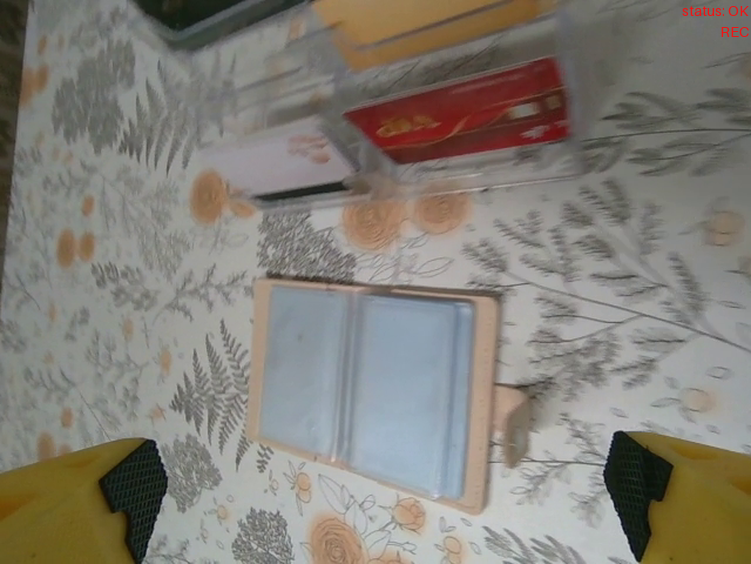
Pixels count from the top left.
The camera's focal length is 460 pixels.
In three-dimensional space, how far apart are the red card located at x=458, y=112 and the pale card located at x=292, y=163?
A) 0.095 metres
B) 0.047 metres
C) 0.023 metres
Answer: A
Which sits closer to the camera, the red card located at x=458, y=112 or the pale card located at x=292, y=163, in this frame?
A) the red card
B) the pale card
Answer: A
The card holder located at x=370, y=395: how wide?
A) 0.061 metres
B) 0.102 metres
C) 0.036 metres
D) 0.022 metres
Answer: B
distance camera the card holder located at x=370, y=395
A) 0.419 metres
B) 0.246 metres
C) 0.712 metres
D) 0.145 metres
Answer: B
